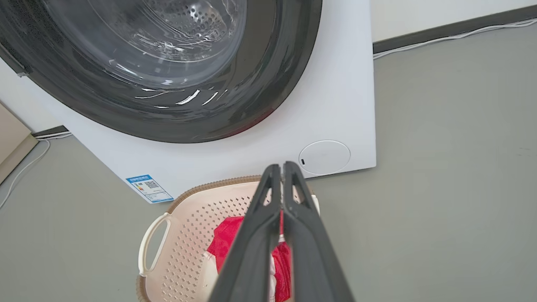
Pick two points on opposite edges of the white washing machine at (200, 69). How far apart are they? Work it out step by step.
Real size ≈ 57.4 cm
Endpoints: (13, 69), (373, 69)
Size in the image = 373 - 13 = 360 px
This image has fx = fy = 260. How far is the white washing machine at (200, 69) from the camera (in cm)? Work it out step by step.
Distance = focal length * real size / size in the image = 260 * 57.4 / 360 = 41.5 cm
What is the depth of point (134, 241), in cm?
67.6
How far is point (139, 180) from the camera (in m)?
0.653
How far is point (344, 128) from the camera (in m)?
0.516
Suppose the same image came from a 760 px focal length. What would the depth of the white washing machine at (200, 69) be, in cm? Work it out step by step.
Distance = focal length * real size / size in the image = 760 * 57.4 / 360 = 121.2 cm
